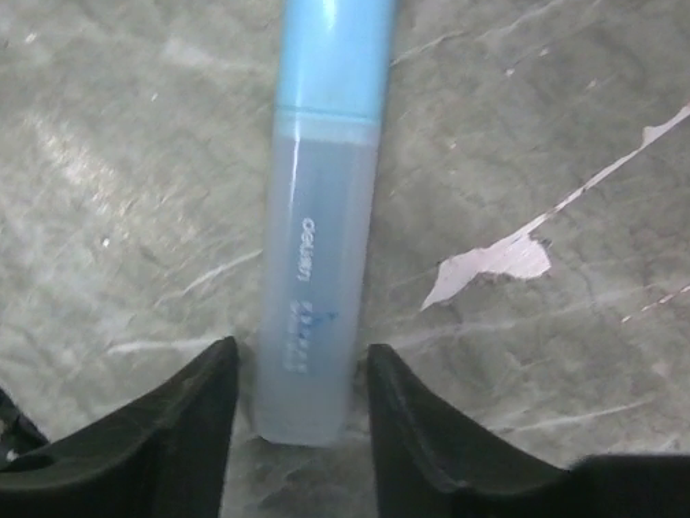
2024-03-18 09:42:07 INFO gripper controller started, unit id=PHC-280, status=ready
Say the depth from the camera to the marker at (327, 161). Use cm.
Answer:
12.9 cm
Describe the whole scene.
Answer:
A slim tube with a light blue top and a cloudy, see-through body lies on a grey, marble-patterned surface. Two black gripper fingers reach in from the bottom, one on either side of its lower end. A pale, jagged streak runs across the surface on the right.
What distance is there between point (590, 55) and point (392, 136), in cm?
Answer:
4.9 cm
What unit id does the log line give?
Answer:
PHC-280
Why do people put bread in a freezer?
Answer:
Freezing bread slows mould and staling, so it keeps for much longer.
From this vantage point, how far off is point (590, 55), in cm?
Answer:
14.2 cm
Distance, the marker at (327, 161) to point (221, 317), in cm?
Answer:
5.0 cm
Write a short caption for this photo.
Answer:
A slim blue-capped tube lies on a grey marbled surface between two dark gripper fingers.
